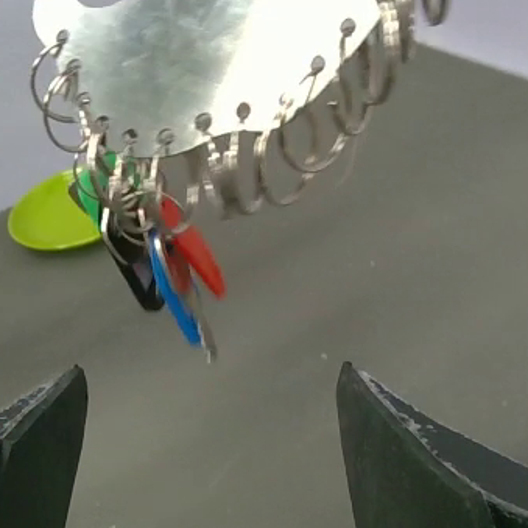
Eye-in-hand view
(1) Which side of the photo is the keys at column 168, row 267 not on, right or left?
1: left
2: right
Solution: 2
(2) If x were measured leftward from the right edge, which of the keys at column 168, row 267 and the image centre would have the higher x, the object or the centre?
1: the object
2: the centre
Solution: 1
